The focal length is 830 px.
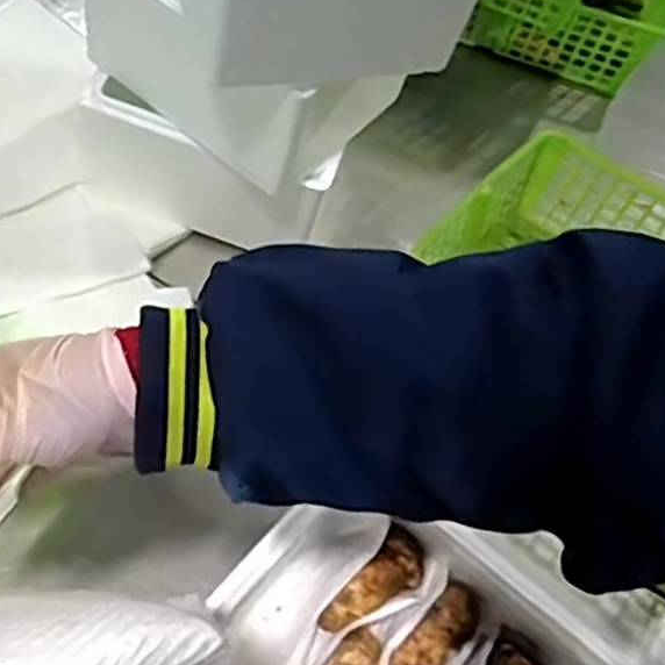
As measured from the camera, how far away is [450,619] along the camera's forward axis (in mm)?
530

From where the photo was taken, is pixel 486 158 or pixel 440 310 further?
pixel 486 158

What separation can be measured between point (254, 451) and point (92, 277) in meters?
0.402

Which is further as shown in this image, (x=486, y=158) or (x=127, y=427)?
(x=486, y=158)

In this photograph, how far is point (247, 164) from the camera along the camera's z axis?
64.0 centimetres

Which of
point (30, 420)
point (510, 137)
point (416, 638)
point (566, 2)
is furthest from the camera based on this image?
point (510, 137)

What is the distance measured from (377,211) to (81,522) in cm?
41.7

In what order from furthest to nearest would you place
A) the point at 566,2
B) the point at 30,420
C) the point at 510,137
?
the point at 510,137 > the point at 566,2 > the point at 30,420

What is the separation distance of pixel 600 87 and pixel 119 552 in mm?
700

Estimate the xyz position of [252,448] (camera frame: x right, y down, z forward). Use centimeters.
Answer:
(-3.3, 4.6, 34.4)

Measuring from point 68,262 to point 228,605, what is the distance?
1.119 feet

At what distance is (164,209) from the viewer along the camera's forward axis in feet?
2.541

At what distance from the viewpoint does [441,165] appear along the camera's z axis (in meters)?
0.873

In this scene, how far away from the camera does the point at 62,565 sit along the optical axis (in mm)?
603

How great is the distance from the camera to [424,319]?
34.9cm

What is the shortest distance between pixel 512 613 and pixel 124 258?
0.412 m

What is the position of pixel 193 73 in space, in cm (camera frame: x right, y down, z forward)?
(-10.5, -19.7, 61.0)

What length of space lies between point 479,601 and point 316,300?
0.277m

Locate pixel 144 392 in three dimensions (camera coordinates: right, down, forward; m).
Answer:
(-0.080, 0.025, 0.353)

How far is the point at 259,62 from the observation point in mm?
524

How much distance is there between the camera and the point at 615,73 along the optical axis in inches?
36.26

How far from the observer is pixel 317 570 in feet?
1.791
